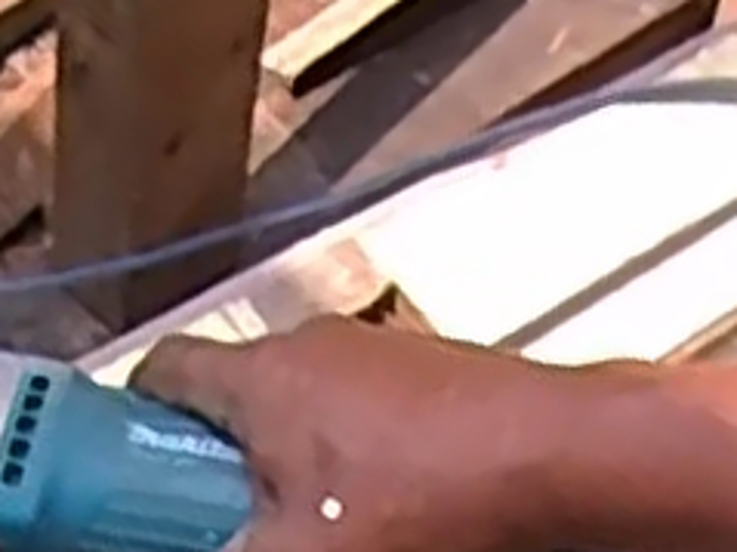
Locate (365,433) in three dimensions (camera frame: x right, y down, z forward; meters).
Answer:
(-0.001, 0.041, 0.506)

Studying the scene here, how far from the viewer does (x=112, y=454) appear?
54.3 cm

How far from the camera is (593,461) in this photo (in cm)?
47.0

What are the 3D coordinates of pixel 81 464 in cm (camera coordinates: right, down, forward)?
(-8.0, 5.3, 54.1)

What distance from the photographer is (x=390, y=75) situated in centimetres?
95.9

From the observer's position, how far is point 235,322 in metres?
0.688

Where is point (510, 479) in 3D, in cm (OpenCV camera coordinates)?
(3.4, 5.0, 48.1)

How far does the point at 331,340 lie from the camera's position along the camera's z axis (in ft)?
1.756

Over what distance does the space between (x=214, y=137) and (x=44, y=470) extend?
0.246 m

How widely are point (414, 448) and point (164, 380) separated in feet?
0.332

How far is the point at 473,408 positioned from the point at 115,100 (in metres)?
0.279

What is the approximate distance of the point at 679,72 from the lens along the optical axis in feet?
2.661

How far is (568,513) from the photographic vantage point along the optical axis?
0.478 m

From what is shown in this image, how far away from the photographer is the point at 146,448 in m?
0.545

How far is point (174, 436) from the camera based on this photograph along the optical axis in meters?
0.549

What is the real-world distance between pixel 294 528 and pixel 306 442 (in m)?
0.023
